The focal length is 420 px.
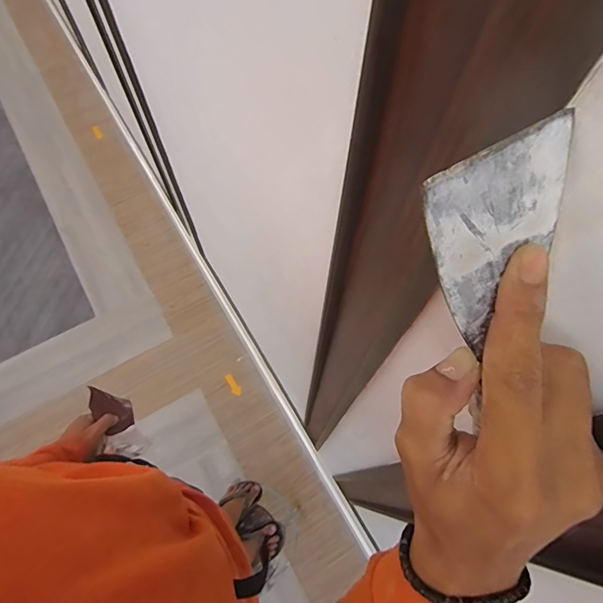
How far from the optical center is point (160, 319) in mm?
2337

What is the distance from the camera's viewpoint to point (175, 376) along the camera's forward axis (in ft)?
7.248

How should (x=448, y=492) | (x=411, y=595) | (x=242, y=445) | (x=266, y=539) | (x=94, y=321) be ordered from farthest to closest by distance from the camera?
(x=94, y=321) > (x=242, y=445) > (x=266, y=539) > (x=411, y=595) > (x=448, y=492)

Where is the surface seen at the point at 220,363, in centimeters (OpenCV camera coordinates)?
(-42.7, 32.8, 220.0)

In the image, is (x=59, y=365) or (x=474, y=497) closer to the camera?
(x=474, y=497)

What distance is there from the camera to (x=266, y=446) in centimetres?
204.7

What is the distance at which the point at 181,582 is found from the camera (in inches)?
12.99

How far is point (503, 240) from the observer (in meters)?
0.146

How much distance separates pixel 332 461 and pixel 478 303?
1411mm

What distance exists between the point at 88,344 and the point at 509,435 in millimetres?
2512

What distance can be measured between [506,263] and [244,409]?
6.815ft

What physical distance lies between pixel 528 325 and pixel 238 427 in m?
2.086

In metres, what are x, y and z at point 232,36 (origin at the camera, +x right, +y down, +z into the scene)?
(-0.199, -0.767, 1.204)

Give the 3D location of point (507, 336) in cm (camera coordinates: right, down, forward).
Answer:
(7.5, 1.3, 15.1)

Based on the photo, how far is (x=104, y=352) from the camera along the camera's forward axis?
2.302 metres

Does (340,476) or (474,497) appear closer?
(474,497)

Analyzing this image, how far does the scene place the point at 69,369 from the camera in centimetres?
227.8

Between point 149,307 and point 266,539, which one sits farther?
point 149,307

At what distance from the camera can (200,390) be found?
2157 millimetres

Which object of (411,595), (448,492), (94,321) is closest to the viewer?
(448,492)

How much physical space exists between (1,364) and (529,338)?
9.129ft

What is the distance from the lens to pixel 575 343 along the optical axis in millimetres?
181

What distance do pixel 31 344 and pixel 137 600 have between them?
2.501 metres
